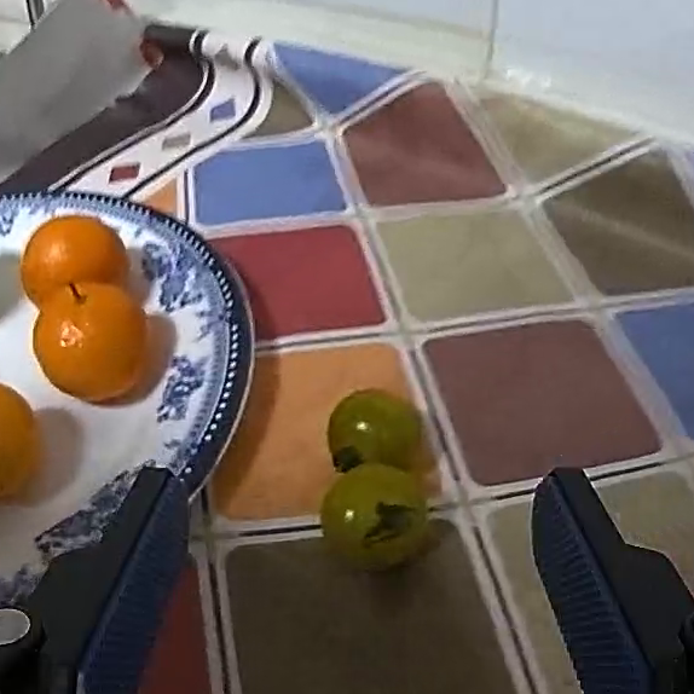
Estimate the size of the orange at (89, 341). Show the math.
Physical size: about 3.9 cm
Edge pixels: (89, 282), (89, 400)
Size in the image = 400 - 282 = 118 px
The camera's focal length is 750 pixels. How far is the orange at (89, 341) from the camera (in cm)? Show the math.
Distance from the camera = focal length * physical size / size in the image = 750 * 3.9 / 118 = 24.8 cm
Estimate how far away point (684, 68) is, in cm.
30.3
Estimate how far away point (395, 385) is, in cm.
25.4
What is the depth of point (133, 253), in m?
0.294
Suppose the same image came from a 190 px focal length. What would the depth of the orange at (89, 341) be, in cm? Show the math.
Distance from the camera = focal length * physical size / size in the image = 190 * 3.9 / 118 = 6.3 cm
